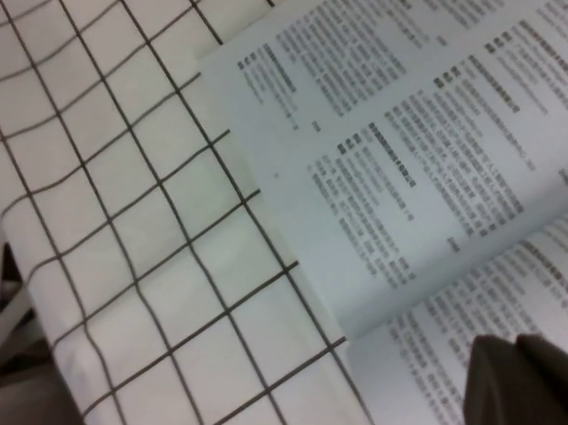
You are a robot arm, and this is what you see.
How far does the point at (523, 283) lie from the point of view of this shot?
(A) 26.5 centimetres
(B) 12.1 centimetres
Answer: A
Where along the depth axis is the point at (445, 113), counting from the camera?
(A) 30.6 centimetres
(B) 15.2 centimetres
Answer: A
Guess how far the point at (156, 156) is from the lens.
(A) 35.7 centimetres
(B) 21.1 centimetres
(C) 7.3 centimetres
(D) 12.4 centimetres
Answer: A
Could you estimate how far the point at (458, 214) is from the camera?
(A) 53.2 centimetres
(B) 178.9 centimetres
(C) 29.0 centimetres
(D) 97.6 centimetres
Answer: C
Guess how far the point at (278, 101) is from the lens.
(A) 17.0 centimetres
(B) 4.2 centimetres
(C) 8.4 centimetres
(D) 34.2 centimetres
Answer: D
